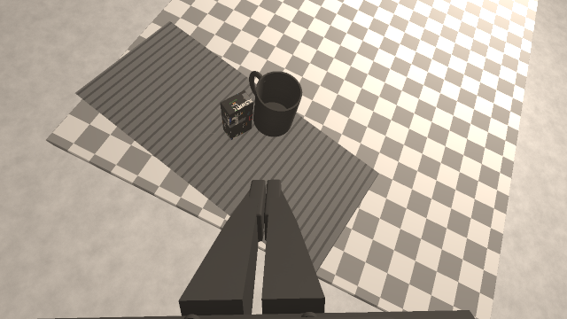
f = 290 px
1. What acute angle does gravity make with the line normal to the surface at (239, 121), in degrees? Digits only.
90
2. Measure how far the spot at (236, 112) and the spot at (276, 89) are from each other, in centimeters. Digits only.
11.8
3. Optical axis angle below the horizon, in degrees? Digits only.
68
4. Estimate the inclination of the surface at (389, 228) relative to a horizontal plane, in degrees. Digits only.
0
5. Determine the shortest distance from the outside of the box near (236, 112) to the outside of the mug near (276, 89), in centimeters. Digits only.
1.0
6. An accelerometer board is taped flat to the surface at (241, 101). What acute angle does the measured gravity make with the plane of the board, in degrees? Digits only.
89
